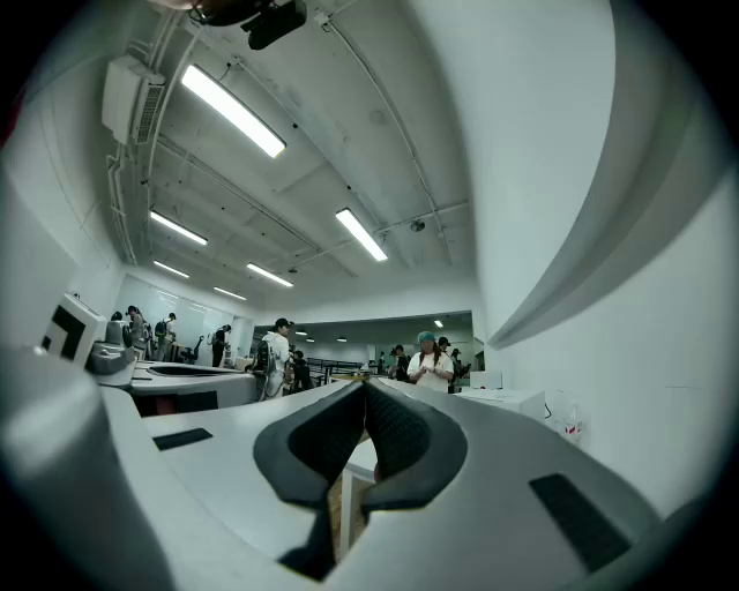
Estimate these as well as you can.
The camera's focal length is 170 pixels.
Operator: Please determine how far apart the spot at (416, 256) and the spot at (374, 348) are. In m, please.
Robot: About 3.45 m
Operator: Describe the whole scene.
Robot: A fisheye camera looks past dark gripper jaws into a white room with long bright ceiling lights and exposed pipes. Several people are standing in the background, some of them wearing backpacks. Pale work surfaces and equipment fill the left side, and a plain white wall curves along the right.
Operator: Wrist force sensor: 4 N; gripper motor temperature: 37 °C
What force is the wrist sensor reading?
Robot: The wrist force sensor is reading 4 N.
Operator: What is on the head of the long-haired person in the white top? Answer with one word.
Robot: Hat
Operator: Determine whether the point at (506, 399) is located at a distance greater than 0.3 m from the camera. Yes or no?
Robot: Yes
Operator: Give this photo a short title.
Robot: Fisheye gripper view of a busy room
Operator: Checking: how far is the spot at (374, 348) from my camera right now? In m, please.
Robot: About 5.60 m
